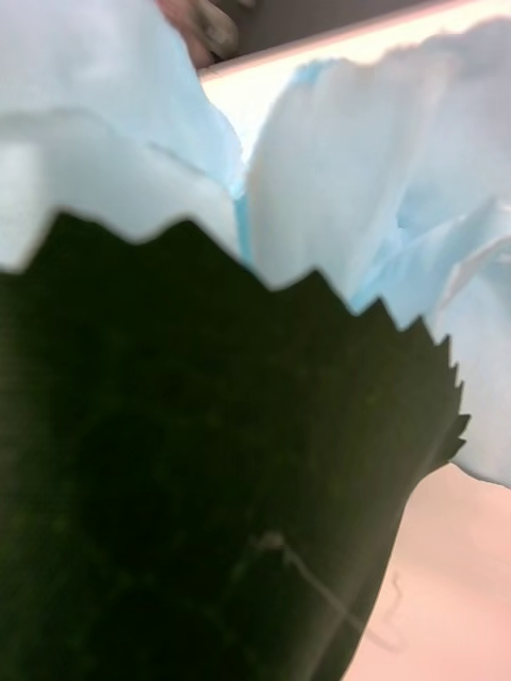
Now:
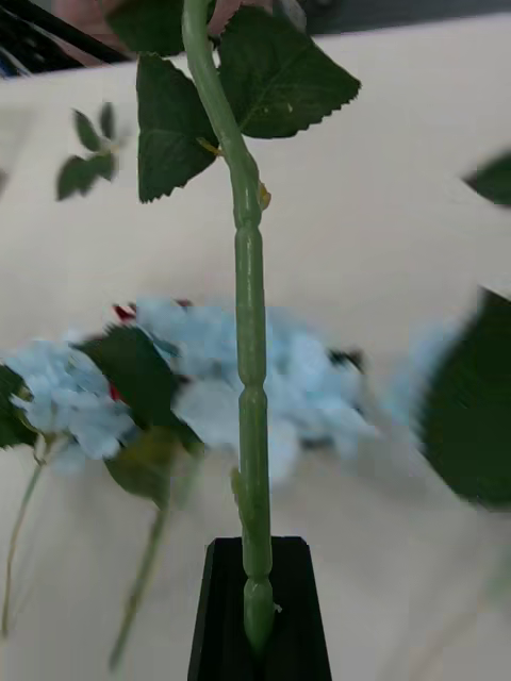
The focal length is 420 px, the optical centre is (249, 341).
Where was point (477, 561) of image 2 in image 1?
out of view
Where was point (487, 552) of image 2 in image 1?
out of view
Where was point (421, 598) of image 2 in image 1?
out of view
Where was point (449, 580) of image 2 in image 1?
out of view
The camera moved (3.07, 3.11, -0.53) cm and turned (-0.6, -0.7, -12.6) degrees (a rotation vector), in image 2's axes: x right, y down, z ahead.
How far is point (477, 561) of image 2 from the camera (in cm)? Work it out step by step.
In image 1: out of view, so can't triangulate
Estimated depth ≈ 23.6 cm
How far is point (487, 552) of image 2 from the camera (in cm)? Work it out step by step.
In image 1: out of view, so can't triangulate
Estimated depth ≈ 23.5 cm
